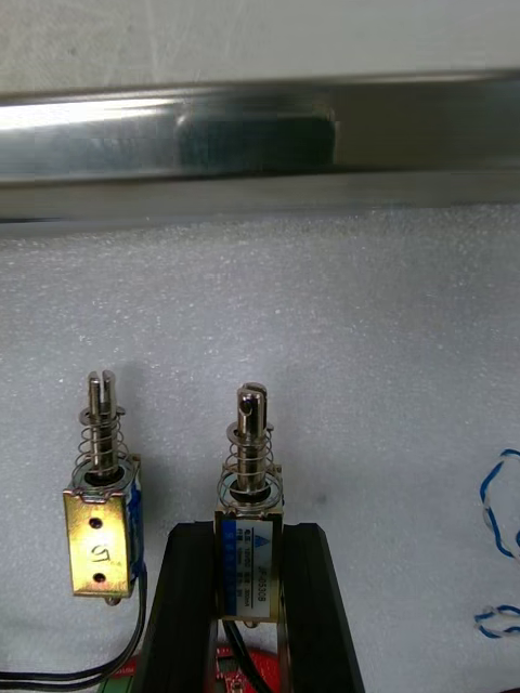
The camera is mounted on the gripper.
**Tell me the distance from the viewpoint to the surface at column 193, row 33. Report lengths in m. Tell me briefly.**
The camera sees the surface at column 193, row 33 at a depth of 0.080 m.

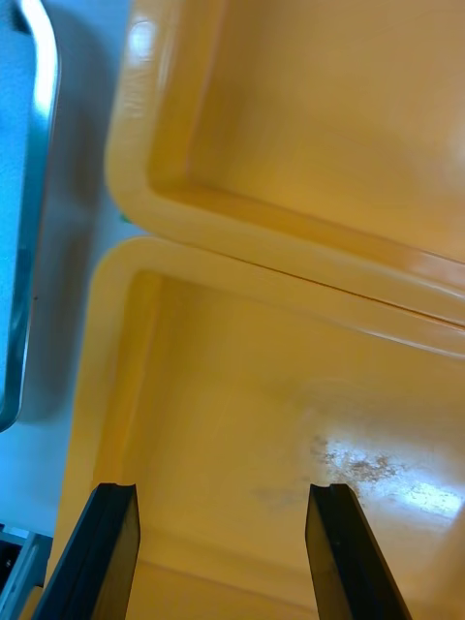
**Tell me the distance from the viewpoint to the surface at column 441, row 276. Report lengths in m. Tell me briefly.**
The camera sees the surface at column 441, row 276 at a depth of 0.168 m.

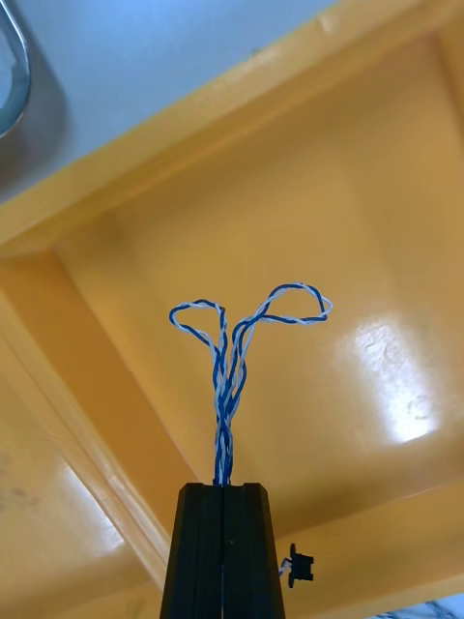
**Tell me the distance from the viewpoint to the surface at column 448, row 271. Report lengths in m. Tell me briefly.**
The camera sees the surface at column 448, row 271 at a depth of 0.249 m.

